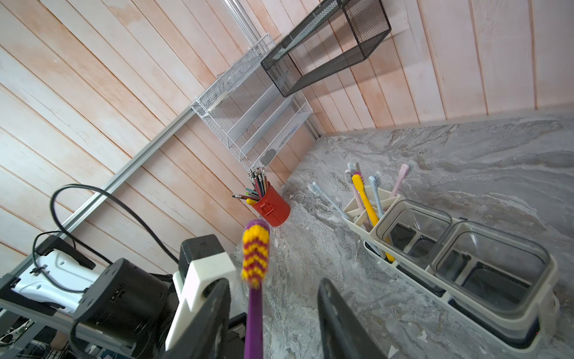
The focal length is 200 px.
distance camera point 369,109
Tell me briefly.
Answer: Depth: 69.0 cm.
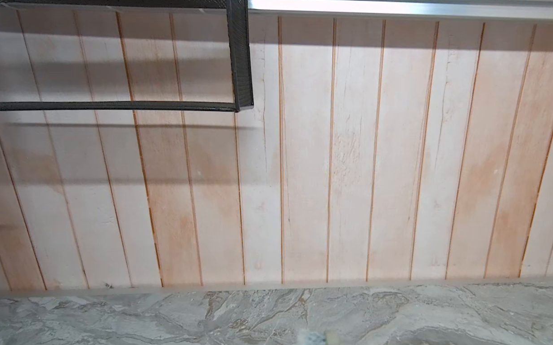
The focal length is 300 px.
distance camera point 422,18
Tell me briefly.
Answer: Depth: 37.0 cm.
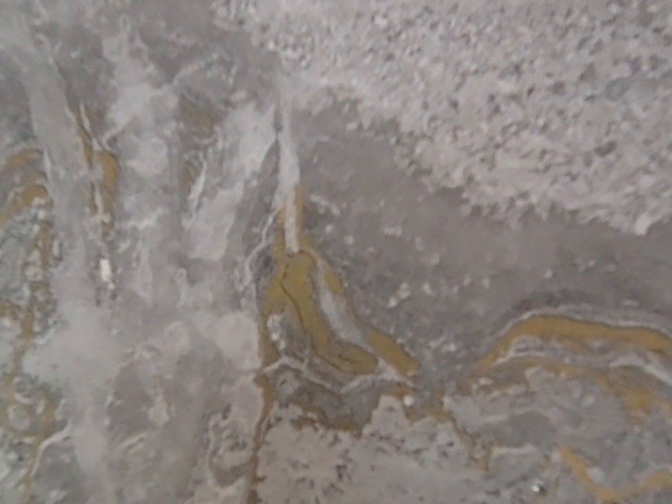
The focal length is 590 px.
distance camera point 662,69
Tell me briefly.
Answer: Depth: 11.4 cm.
